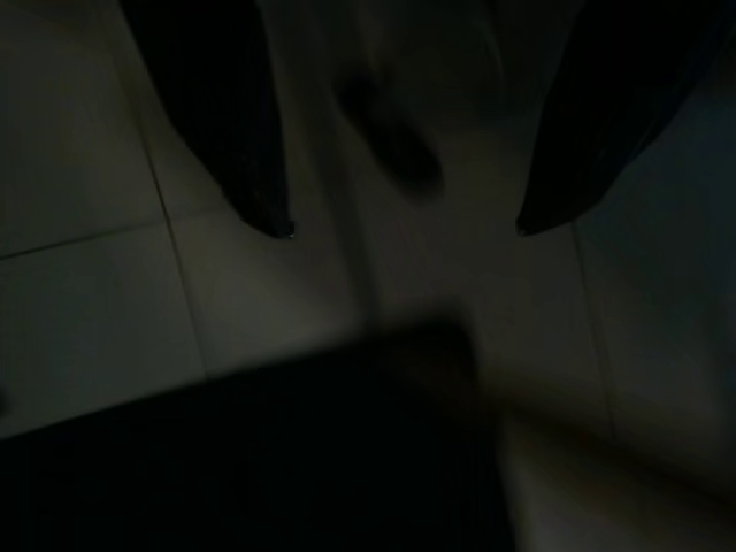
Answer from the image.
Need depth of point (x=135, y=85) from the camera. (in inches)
22.7 inches.
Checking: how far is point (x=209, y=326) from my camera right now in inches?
It's about 24.5 inches away.
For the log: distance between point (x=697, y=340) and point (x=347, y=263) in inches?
25.2 inches
